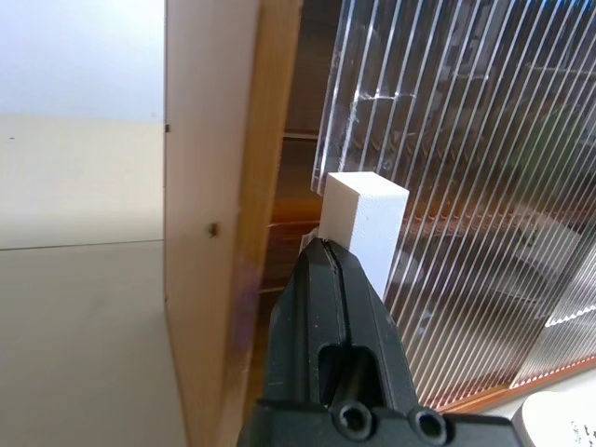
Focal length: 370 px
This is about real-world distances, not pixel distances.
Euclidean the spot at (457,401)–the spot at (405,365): 15.9 centimetres
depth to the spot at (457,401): 19.4 centimetres
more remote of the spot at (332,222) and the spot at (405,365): the spot at (332,222)
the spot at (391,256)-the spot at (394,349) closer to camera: the spot at (394,349)
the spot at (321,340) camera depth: 6.7 centimetres
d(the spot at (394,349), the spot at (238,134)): 5.7 centimetres
